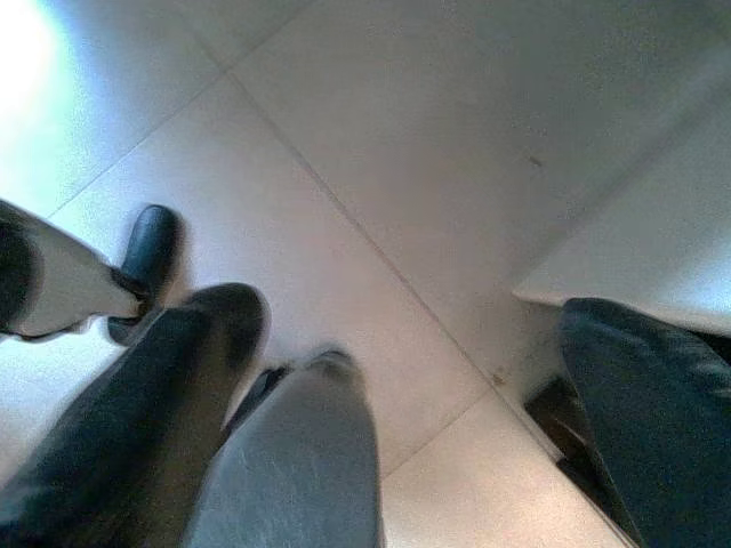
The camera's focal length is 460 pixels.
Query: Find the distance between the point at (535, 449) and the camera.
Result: The range from the camera to the point at (535, 449) is 0.62 m.
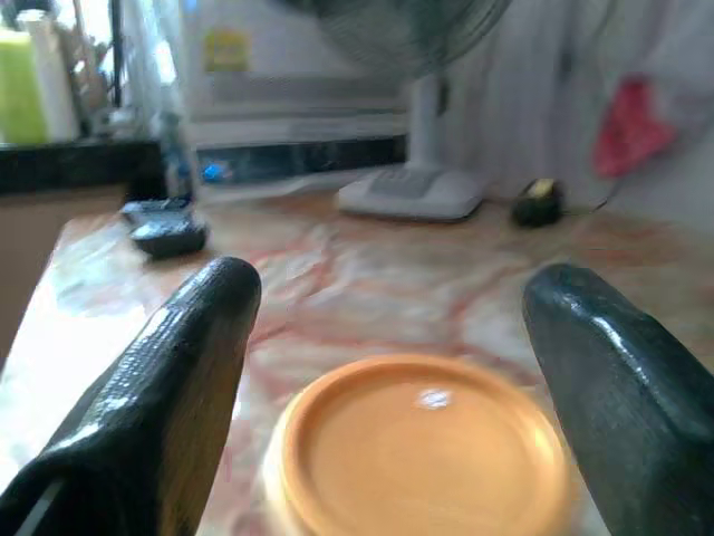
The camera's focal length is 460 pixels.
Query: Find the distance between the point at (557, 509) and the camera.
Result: The range from the camera to the point at (557, 509) is 0.16 m.
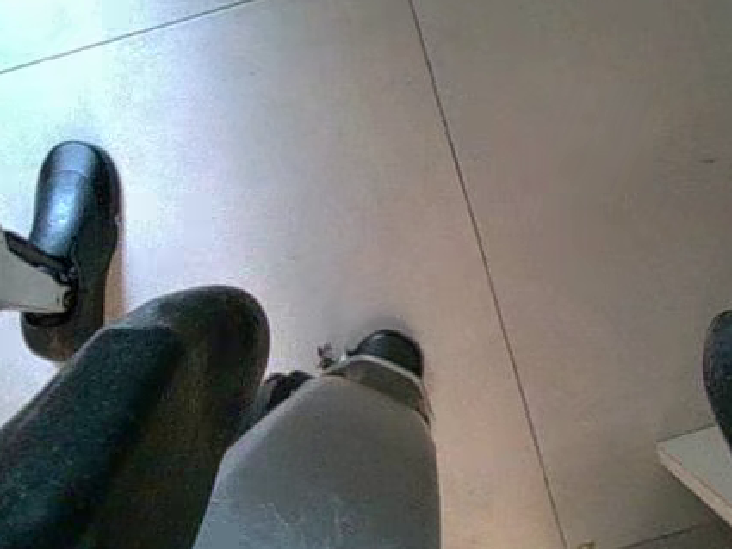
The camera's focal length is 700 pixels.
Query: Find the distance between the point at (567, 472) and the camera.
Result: The range from the camera to the point at (567, 472) is 0.62 m.
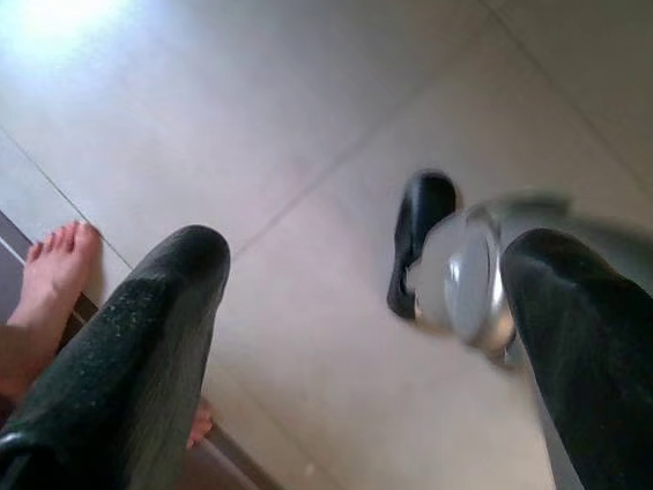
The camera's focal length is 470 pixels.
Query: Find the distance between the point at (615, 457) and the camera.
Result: The range from the camera to the point at (615, 457) is 0.07 m.
